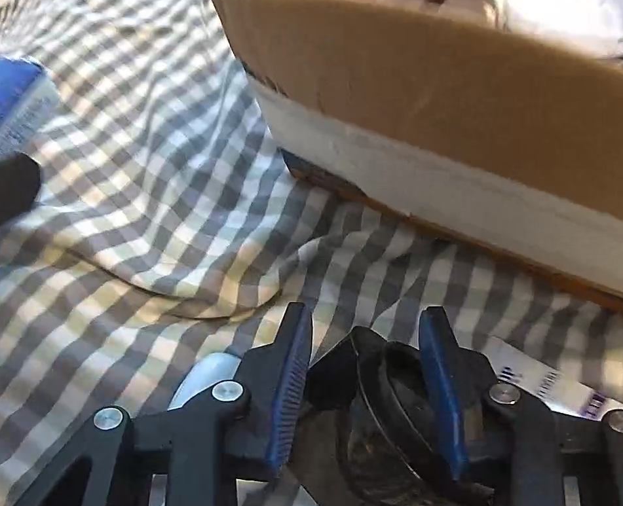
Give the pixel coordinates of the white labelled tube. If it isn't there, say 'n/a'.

(550,381)

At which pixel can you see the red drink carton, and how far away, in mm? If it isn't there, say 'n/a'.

n/a

